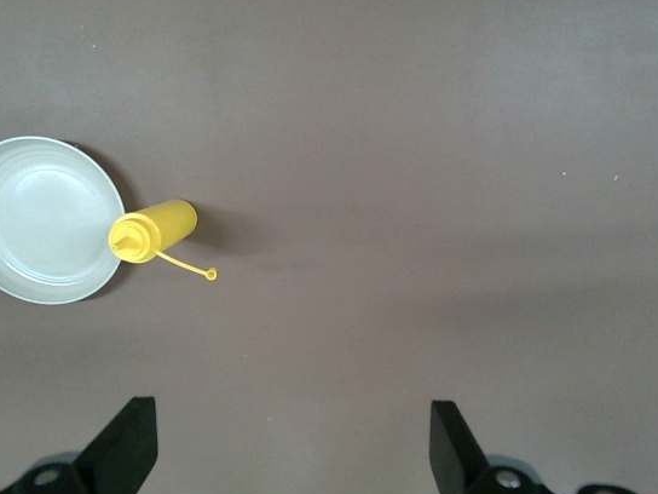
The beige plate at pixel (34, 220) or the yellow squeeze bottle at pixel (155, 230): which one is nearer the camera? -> the yellow squeeze bottle
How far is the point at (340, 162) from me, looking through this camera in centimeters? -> 55 centimetres
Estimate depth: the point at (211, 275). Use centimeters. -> 51 centimetres
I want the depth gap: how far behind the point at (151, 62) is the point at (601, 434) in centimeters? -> 11 centimetres
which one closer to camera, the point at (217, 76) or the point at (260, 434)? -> the point at (217, 76)
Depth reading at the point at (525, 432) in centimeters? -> 64 centimetres
